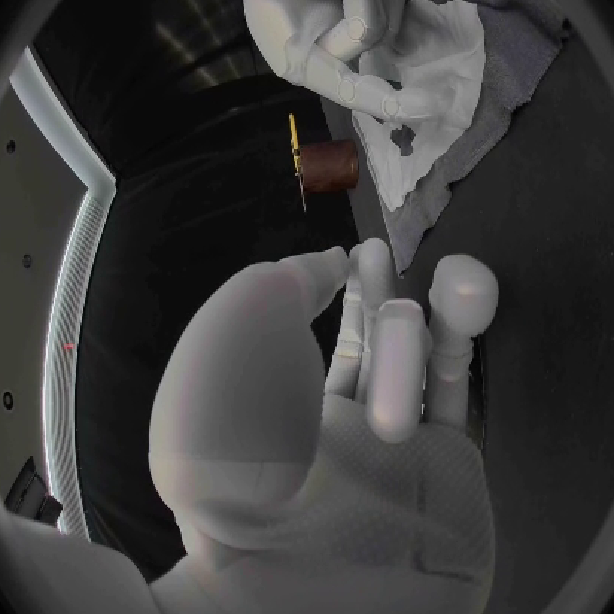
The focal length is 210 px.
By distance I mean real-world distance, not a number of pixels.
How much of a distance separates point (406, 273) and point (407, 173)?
0.340 ft

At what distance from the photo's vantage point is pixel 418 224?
0.177 m

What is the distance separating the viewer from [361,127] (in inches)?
9.94

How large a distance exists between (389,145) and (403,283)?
0.471 feet

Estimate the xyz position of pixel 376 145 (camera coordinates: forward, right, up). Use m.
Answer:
(0.226, 0.092, 0.173)

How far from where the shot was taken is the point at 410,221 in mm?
190

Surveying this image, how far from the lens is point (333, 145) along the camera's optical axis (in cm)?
33.0

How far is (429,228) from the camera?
0.169 metres

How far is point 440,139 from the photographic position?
117 millimetres

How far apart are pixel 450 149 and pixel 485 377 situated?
14.0 cm

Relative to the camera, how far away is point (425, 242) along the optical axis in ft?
0.599

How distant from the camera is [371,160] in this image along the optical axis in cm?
24.8

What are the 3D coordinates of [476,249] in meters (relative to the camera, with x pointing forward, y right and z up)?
(0.113, 0.123, 0.033)

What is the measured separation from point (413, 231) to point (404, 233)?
2.2cm

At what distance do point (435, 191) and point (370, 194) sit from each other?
198mm

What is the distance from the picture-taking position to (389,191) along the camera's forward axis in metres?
0.222

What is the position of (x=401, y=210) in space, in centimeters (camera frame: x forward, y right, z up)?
(20.6, 10.8, 8.8)

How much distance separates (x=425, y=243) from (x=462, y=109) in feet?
0.375
